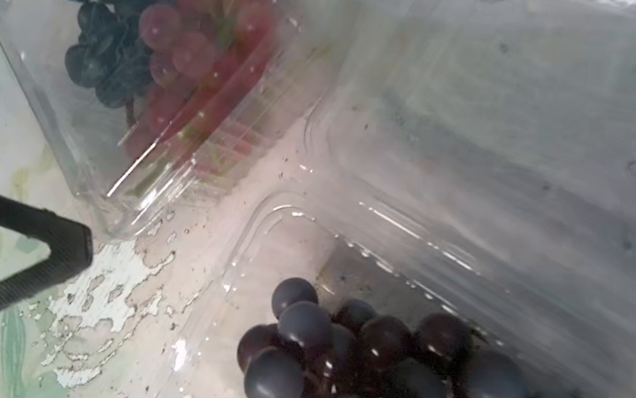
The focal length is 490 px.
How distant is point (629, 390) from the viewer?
0.576ft

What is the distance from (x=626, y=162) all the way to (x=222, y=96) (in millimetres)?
148

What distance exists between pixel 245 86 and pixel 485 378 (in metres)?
0.12

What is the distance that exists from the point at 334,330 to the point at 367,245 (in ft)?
0.19

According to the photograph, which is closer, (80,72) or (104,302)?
(80,72)

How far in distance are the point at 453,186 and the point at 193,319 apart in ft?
0.44

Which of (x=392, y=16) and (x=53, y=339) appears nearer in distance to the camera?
(x=392, y=16)

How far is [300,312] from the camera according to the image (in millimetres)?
159

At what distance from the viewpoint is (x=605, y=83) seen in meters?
0.19

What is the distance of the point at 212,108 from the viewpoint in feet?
0.62

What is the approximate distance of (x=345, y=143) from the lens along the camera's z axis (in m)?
0.22

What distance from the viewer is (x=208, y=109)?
0.19m

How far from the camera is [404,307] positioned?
204 millimetres

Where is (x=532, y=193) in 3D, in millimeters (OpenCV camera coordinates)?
(79, -2, 194)

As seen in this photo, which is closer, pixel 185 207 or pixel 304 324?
pixel 304 324

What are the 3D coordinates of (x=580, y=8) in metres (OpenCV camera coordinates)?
(0.098, -0.068, 0.197)

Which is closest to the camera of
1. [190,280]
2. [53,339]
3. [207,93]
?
[207,93]

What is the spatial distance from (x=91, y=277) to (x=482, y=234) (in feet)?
0.67

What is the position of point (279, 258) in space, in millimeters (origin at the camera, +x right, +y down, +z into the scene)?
(-19, 25, 226)

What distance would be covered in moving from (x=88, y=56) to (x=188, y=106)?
71 millimetres

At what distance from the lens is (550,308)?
0.19 metres

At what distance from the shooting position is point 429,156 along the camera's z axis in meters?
0.21

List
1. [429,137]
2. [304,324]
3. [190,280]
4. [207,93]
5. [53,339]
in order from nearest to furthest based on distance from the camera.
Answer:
[304,324] < [207,93] < [429,137] < [190,280] < [53,339]
